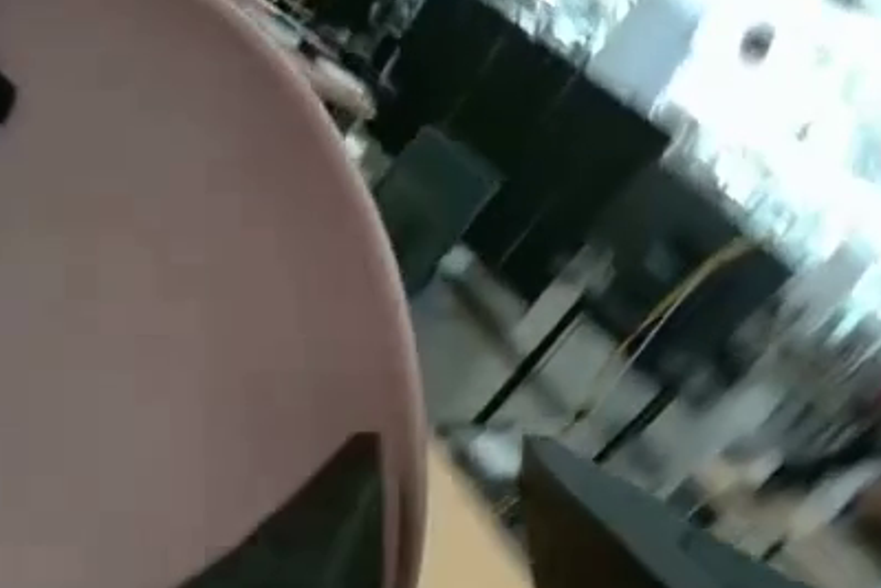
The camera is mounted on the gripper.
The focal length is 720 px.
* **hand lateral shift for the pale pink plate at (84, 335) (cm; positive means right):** -7.9
